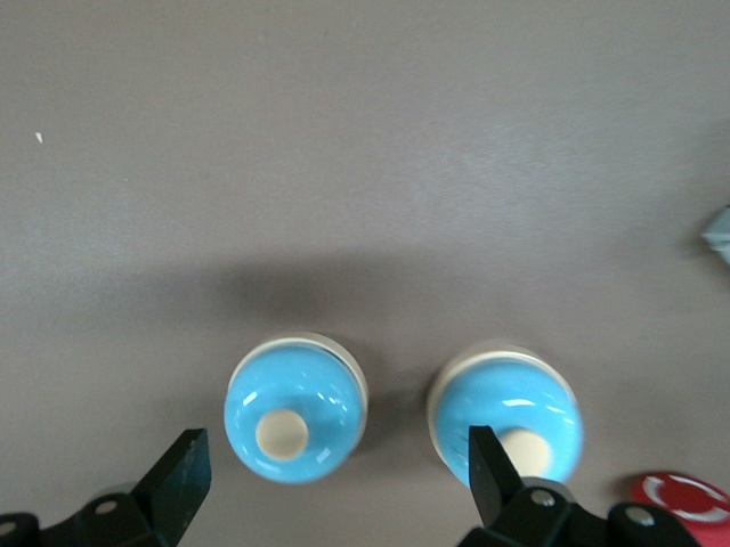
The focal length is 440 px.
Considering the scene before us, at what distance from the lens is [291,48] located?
0.637ft

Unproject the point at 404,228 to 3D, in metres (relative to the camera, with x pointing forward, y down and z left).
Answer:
(0.198, -0.021, -0.016)

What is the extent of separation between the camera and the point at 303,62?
19.4 cm

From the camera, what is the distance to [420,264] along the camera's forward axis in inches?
7.85

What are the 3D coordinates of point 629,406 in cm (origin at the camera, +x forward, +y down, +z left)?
(19.9, 6.0, -11.9)

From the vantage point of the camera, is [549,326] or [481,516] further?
[549,326]

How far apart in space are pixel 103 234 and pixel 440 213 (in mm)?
158

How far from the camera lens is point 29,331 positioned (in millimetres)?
213

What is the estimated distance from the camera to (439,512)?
20.9cm

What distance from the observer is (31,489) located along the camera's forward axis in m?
0.220

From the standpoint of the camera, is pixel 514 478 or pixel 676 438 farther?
pixel 676 438

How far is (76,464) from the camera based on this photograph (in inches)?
8.56

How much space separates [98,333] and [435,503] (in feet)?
0.593

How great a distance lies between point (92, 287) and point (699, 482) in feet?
0.953

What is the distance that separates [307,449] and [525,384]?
0.293 feet

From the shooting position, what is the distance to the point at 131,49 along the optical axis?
198 millimetres

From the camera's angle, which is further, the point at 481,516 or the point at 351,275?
the point at 351,275
